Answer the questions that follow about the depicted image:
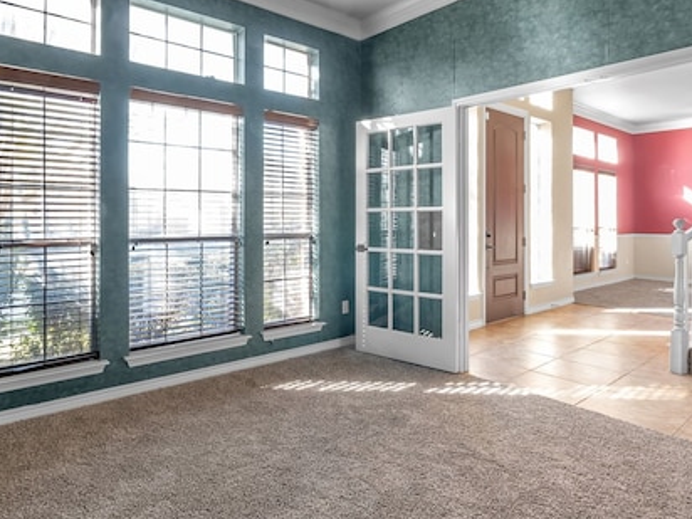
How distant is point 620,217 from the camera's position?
396 inches

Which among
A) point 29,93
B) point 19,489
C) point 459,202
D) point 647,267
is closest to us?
point 19,489

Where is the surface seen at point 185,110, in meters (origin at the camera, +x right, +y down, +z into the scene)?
(-1.18, -1.10, 3.58)

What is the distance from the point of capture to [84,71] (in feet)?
9.87

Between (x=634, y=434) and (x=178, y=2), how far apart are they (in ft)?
12.9

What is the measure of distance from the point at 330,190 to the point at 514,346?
2.26m

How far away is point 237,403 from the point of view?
334 cm

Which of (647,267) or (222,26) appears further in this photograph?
(647,267)

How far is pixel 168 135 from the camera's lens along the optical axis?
11.5ft

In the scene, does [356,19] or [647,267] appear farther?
[647,267]

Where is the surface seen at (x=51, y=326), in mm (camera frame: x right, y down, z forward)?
(-1815, 409, 3041)

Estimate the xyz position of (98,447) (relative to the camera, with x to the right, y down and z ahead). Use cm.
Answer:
(-130, 97, 266)

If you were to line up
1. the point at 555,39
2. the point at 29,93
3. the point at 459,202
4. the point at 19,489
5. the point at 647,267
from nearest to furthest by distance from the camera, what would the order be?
1. the point at 19,489
2. the point at 29,93
3. the point at 555,39
4. the point at 459,202
5. the point at 647,267

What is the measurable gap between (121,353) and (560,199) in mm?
6100

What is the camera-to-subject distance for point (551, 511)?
89.4 inches

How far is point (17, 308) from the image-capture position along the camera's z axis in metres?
2.90

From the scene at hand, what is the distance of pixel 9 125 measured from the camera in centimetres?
277

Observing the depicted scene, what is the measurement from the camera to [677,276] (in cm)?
435

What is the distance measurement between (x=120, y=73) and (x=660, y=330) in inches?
228

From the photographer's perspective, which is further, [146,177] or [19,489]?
[146,177]

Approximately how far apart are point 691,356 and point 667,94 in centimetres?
497

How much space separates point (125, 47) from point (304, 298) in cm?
248

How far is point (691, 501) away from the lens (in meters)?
2.40
